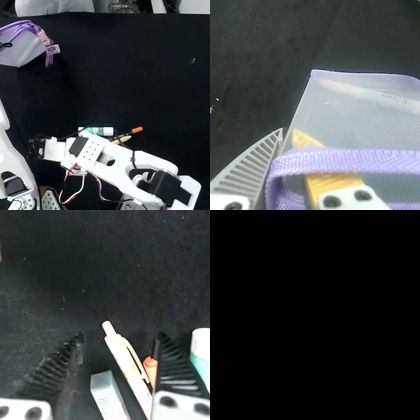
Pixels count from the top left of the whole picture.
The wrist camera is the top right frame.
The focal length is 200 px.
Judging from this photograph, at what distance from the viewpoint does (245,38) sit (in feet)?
0.77

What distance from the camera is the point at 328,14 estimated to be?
0.24 metres

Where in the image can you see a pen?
[378, 96]

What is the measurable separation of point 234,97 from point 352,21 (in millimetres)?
170

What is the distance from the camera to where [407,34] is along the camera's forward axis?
0.831ft

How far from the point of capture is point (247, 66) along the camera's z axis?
0.24 m

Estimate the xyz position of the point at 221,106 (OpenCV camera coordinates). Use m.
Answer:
(-0.113, 0.001, 0.237)

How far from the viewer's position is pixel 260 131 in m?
0.24

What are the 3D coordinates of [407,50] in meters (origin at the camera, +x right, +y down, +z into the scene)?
(0.116, -0.069, 0.255)

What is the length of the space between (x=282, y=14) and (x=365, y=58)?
0.12 metres

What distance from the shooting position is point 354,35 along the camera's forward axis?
24.5 centimetres

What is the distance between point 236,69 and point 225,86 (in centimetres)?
2.4

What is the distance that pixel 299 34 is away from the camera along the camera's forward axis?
0.24m

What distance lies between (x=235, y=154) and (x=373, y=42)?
0.22 meters

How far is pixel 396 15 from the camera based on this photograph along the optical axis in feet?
0.83
